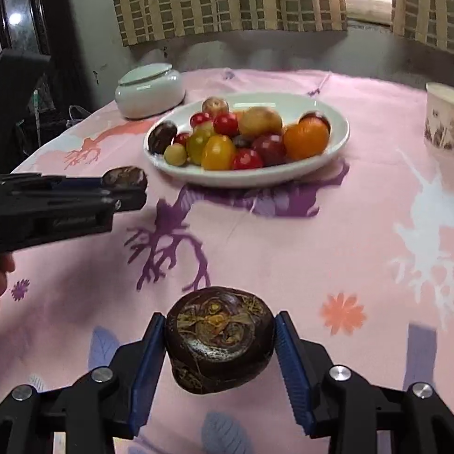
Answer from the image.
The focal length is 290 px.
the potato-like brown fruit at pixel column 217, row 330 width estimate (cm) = 4.5
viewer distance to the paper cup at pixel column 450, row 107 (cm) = 23.4
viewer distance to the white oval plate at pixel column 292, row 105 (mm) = 381
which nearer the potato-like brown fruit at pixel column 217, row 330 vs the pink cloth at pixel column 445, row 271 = potato-like brown fruit
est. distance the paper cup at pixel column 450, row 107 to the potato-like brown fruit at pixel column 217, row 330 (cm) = 36.5
